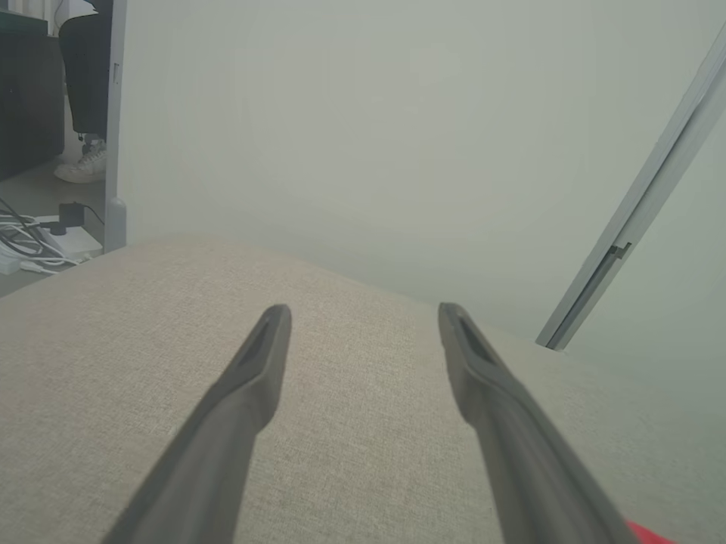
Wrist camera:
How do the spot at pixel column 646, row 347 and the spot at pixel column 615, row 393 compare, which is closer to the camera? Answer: It's the spot at pixel column 615, row 393.
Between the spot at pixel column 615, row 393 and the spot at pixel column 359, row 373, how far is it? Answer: Roughly 32.2cm.
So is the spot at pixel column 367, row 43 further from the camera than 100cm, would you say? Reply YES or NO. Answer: NO
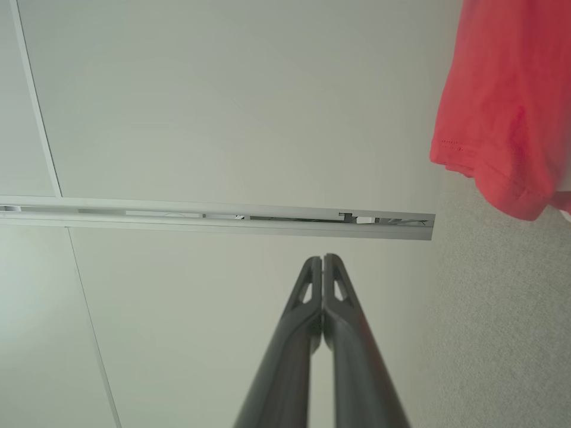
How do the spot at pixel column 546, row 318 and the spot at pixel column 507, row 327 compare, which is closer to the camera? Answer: It's the spot at pixel column 546, row 318.
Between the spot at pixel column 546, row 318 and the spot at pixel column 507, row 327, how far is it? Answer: Roughly 4.8cm.
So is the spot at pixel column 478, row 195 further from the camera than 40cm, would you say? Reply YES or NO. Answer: NO
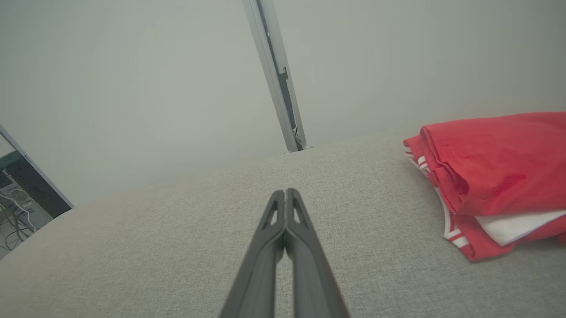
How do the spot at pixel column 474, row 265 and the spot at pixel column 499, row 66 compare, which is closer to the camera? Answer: It's the spot at pixel column 474, row 265.
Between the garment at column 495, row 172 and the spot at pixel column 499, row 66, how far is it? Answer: Roughly 67.0cm.
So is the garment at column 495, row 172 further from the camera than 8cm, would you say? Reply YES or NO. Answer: YES
